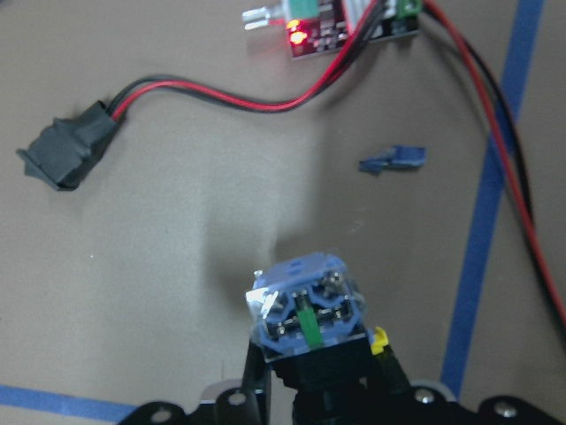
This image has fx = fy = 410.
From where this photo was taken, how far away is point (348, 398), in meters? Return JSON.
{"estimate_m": 0.129}
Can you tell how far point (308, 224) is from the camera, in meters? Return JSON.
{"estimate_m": 0.172}
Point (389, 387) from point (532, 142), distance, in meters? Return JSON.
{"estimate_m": 0.114}
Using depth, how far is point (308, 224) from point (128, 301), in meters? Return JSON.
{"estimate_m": 0.085}
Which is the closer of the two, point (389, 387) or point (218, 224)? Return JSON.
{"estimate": "point (389, 387)"}
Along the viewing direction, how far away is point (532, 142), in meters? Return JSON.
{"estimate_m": 0.165}
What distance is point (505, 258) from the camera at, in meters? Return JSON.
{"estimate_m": 0.172}
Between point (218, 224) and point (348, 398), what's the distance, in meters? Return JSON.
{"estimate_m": 0.084}
